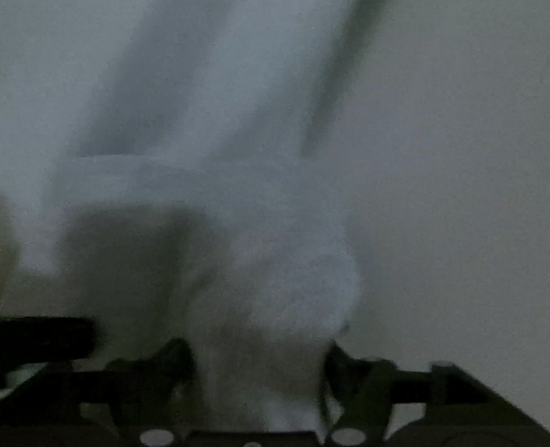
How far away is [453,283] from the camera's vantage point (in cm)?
19.8

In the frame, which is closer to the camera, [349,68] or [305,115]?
[349,68]

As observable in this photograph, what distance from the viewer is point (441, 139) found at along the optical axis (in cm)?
20.9

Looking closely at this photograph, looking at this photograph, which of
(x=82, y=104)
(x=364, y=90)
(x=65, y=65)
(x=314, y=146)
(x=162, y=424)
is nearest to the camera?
(x=162, y=424)

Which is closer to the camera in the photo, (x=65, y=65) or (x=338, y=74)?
(x=65, y=65)

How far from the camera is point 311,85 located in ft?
1.064

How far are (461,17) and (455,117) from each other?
84 millimetres

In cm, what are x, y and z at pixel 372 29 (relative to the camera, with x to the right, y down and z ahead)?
(9.3, -18.5, 26.3)

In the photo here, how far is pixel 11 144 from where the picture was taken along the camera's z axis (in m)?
0.212

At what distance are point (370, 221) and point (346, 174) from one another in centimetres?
5.2

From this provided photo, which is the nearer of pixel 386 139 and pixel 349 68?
pixel 386 139

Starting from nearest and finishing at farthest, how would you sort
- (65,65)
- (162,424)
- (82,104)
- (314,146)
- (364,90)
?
(162,424) → (65,65) → (82,104) → (364,90) → (314,146)

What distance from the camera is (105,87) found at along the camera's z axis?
9.01 inches

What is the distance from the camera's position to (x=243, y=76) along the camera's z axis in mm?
284

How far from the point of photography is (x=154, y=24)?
0.213 m

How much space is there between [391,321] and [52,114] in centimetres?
32.5

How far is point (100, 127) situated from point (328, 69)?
0.753 ft

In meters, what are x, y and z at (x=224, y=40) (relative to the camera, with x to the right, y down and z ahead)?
(-0.041, -0.160, 0.251)

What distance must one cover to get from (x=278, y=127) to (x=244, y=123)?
0.135 ft

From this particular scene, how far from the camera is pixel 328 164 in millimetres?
316

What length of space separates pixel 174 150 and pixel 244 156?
7.8 cm

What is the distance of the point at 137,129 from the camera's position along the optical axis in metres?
0.270

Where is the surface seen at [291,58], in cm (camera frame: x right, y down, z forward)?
(1.7, -16.1, 29.1)
